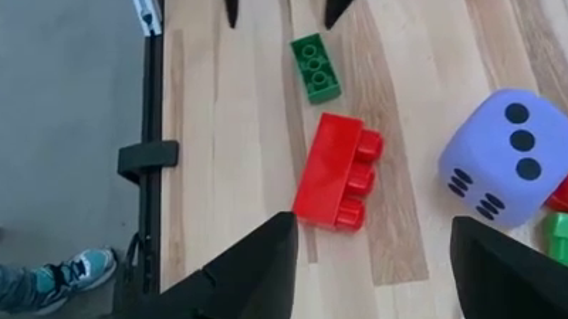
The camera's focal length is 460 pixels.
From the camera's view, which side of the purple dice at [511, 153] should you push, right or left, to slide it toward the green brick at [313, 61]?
Right.
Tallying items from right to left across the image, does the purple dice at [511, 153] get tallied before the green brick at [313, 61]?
Yes.
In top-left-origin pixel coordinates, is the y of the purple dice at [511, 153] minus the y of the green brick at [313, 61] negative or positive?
Positive.
